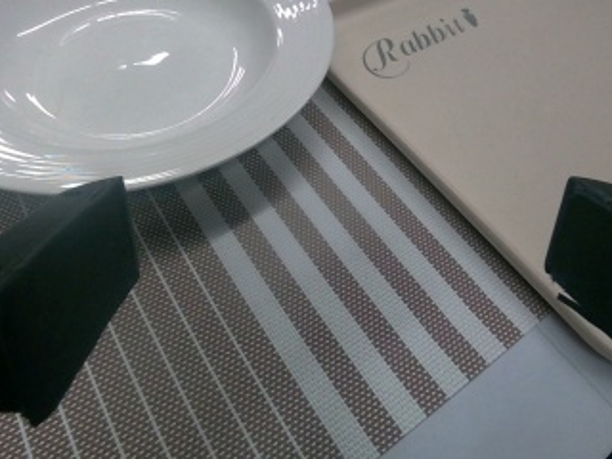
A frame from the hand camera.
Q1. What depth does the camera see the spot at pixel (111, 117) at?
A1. 0.213 metres

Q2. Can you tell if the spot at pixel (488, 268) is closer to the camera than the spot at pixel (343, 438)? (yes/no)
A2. No

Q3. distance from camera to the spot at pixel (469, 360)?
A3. 0.168 metres

